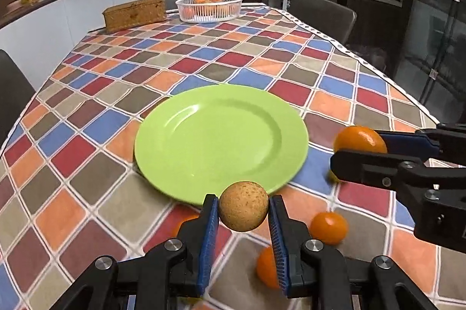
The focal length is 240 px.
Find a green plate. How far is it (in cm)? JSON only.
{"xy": [208, 138], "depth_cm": 30.2}
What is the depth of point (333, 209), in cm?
23.1
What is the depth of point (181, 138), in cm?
30.0
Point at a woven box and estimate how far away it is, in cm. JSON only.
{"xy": [145, 11], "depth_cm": 74.5}
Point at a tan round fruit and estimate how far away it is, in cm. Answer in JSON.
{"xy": [244, 202], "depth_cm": 11.2}
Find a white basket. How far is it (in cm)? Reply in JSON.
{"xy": [227, 9], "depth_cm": 75.9}
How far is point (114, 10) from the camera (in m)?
0.693
